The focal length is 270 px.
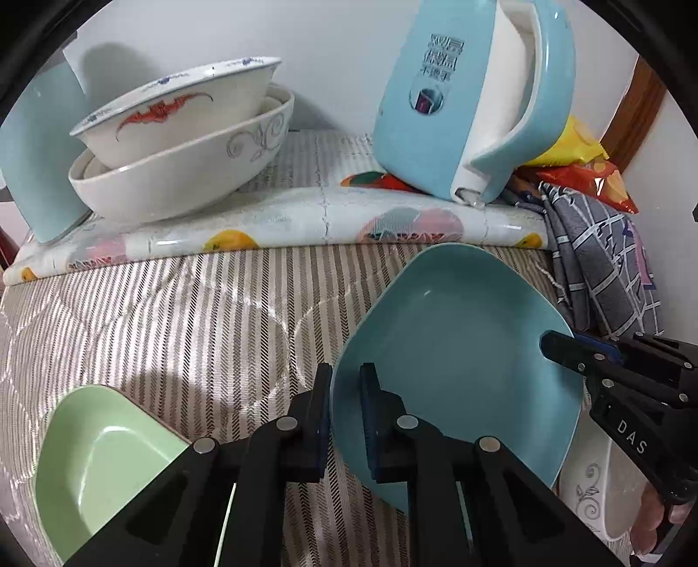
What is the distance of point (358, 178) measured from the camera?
22.8cm

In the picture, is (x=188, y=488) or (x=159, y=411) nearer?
(x=188, y=488)

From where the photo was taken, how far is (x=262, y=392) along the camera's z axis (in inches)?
5.27

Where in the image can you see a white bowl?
(588, 488)

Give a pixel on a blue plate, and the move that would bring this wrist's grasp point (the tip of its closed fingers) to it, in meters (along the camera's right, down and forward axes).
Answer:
(458, 357), offset (0.067, -0.003, 0.015)

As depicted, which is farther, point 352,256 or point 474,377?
point 352,256

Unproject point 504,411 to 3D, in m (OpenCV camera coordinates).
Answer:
(0.098, 0.067, 0.134)

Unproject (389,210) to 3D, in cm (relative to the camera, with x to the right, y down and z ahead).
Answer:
(3.0, -6.2, 17.2)

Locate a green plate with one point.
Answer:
[100, 454]

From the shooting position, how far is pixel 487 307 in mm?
153

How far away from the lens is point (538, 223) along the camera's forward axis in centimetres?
19.4

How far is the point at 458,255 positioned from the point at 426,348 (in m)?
0.057

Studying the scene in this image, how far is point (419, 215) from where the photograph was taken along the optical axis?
0.569ft

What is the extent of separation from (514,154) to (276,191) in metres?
0.175

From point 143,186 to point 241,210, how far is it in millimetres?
73

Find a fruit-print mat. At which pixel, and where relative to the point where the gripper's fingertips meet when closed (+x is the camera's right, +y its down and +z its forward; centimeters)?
(284, 222), offset (-3.8, -8.6, 3.1)

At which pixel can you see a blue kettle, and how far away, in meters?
(471, 100), 0.134 meters

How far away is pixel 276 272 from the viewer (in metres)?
0.169

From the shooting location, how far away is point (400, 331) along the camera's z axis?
144 mm

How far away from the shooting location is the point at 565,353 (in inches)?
4.74

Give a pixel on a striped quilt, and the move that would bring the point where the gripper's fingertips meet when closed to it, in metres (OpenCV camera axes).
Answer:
[196, 314], offset (-0.091, -0.028, 0.018)

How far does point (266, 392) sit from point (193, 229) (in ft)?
0.377

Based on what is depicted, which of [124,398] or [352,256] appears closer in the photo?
[124,398]
